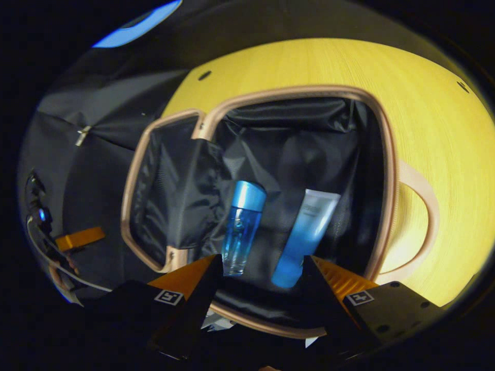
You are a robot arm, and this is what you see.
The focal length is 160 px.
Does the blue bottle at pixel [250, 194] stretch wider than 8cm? no
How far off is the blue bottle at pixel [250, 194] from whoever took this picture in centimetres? approximately 20.1cm
